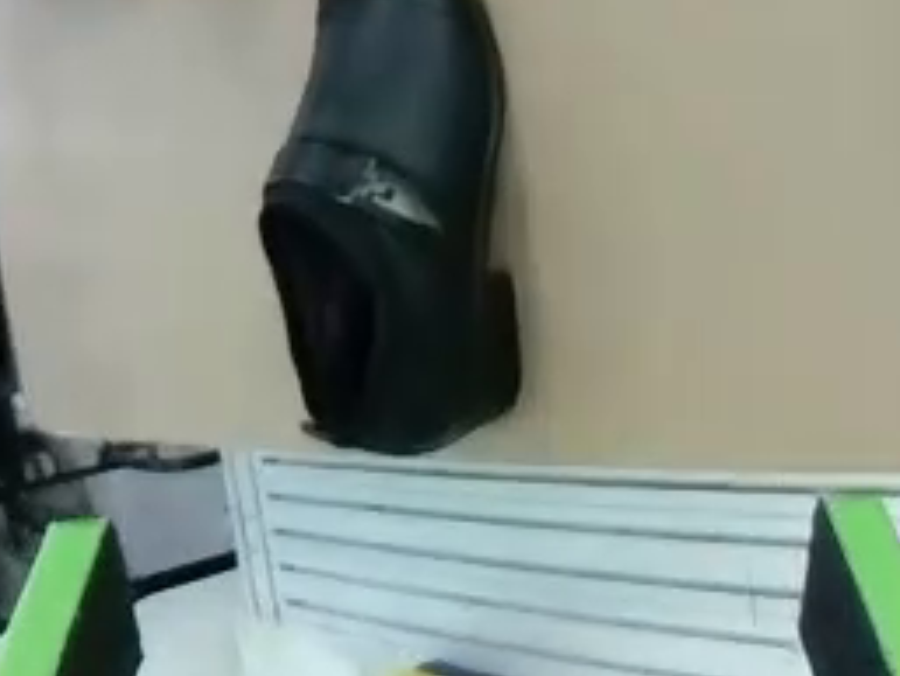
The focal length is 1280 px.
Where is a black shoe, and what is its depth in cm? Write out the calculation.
Pixel: (383, 183)
Opposite edges: (274, 169), (495, 156)
Apparent span = sqrt((495 - 274)**2 + (169 - 156)**2) = 221 px
Real span ~ 9.8 cm
Distance = focal length * real span / apparent span = 1280 * 9.8 / 221 = 56.8 cm
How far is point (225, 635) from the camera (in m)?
1.126
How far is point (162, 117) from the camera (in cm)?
80.7
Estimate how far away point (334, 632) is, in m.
0.966
